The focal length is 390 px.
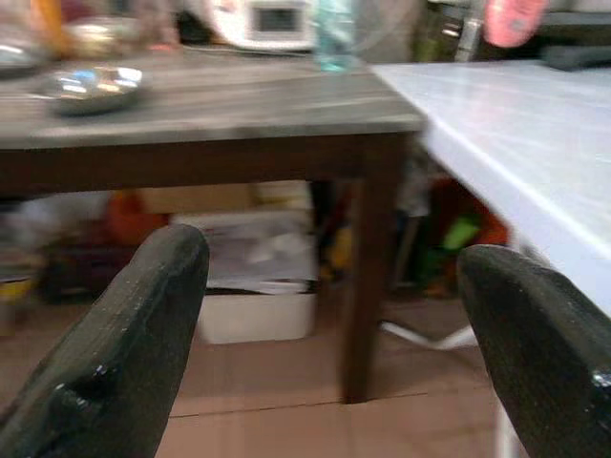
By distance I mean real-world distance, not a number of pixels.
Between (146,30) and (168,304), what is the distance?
96.5 centimetres

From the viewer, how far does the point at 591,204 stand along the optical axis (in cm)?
31.5

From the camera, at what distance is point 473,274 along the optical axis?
0.310 ft

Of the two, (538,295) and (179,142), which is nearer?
(538,295)

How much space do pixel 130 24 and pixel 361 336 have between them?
0.811m

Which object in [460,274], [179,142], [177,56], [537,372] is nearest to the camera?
[537,372]

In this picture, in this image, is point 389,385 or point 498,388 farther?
point 389,385

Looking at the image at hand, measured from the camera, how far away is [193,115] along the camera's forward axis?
0.502 meters

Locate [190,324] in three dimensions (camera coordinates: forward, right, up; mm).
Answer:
(87, -26, -22)

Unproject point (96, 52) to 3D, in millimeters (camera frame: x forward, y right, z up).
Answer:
(764, -421, 357)

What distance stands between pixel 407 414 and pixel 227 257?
0.567m

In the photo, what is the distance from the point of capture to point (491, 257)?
0.089 m

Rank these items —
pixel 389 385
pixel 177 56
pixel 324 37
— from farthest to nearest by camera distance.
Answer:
1. pixel 389 385
2. pixel 177 56
3. pixel 324 37

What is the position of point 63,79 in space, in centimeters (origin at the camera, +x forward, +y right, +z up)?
(54.1, -34.5, 21.4)

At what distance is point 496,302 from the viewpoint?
0.084 m

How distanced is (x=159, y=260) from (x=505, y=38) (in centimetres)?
81.9

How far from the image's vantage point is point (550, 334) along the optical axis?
68mm

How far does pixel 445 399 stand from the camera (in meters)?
0.921

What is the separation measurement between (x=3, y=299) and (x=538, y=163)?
3.855 feet

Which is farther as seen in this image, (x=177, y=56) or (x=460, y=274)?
(x=177, y=56)

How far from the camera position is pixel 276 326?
1.035 meters

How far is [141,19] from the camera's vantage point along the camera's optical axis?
840 millimetres

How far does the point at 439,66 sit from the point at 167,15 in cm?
60.1
